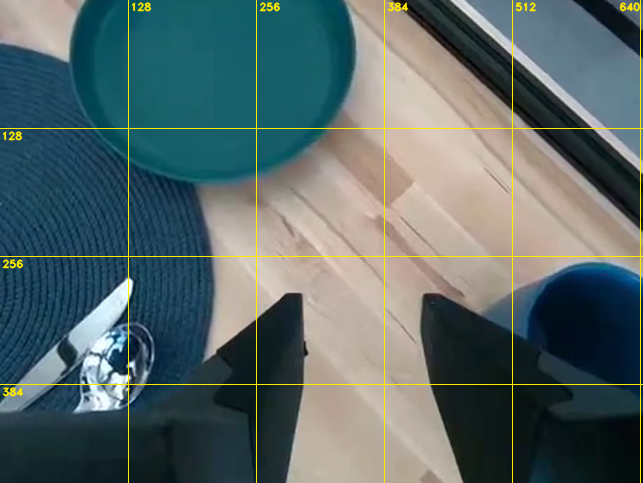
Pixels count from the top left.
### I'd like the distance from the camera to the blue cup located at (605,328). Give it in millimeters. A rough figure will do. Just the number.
265

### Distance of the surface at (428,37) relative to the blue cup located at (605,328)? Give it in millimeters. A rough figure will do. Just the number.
253

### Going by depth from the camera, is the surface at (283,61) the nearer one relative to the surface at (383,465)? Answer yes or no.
No

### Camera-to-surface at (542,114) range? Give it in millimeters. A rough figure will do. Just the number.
343

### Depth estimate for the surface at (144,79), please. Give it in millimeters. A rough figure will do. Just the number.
345

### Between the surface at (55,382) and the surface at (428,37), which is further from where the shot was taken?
surface at (428,37)

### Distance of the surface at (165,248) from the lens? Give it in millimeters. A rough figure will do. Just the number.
321

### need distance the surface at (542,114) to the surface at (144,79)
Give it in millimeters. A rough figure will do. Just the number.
302

